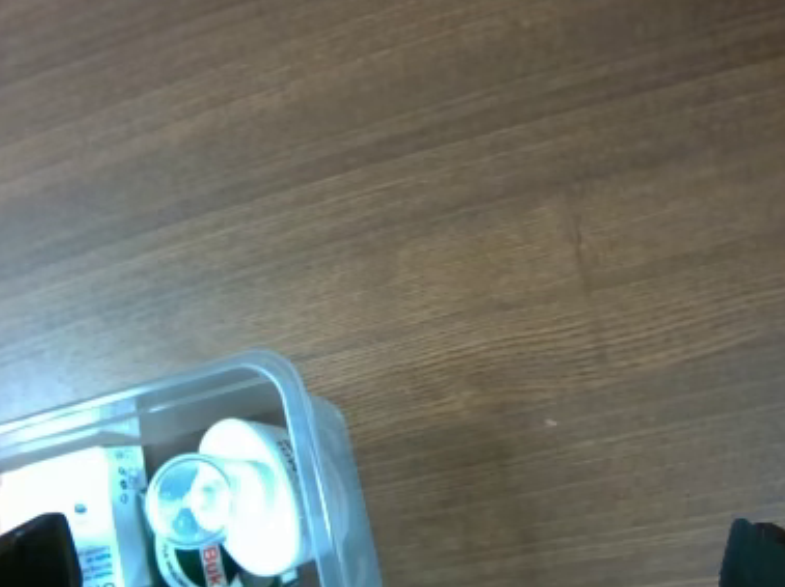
The approach-axis offset between the TCP and the boxy white pack is 18.5 centimeters.
In the photo, the boxy white pack is found to the left of the gripper.
